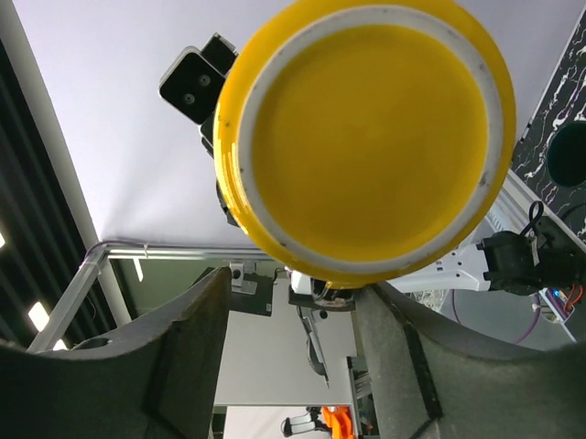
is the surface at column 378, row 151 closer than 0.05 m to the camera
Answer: Nope
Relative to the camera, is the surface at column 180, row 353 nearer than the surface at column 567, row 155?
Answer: Yep
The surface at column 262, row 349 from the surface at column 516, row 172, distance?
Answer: 2.091 m
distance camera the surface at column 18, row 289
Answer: 2.077 m
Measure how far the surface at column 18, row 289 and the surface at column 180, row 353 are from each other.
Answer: 2.582 m
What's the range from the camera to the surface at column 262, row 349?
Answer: 2.434 m
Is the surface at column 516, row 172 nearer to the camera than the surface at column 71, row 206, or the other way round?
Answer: The surface at column 516, row 172
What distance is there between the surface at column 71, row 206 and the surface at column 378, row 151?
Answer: 2.779 m
